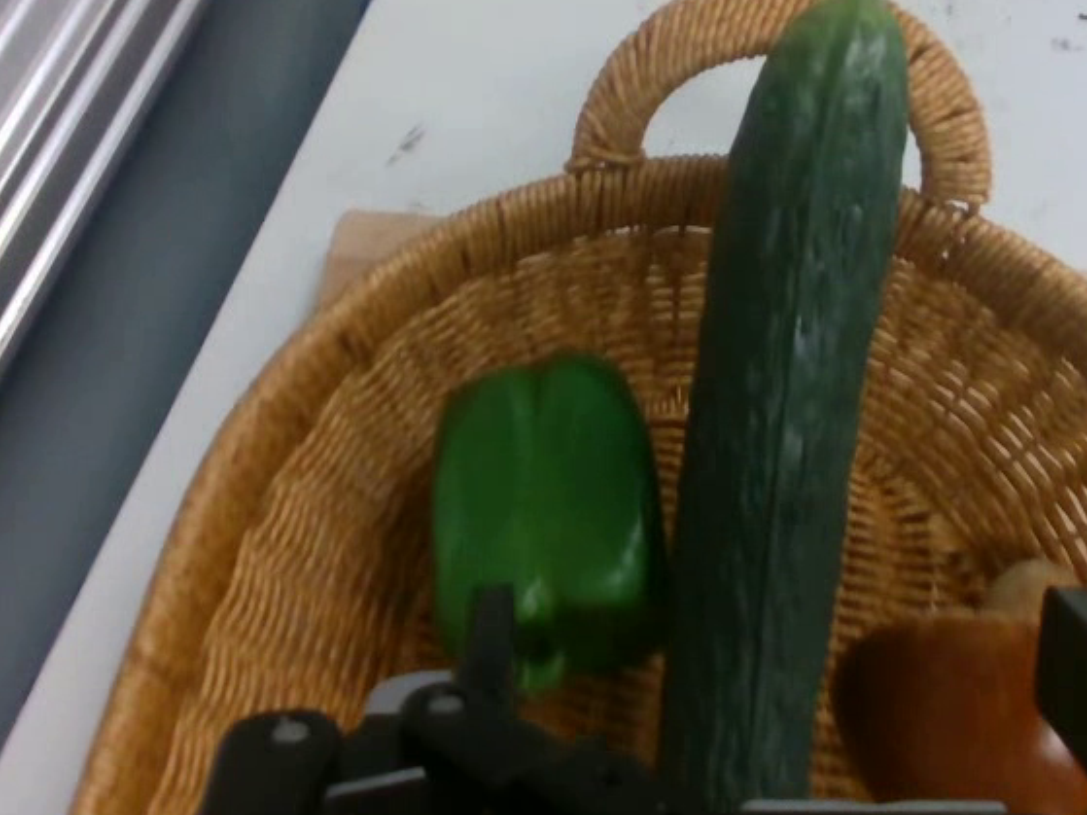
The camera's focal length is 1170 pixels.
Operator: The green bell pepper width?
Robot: 5.7 cm
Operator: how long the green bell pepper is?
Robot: 8.5 cm
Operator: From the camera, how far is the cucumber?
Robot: 25.3 cm
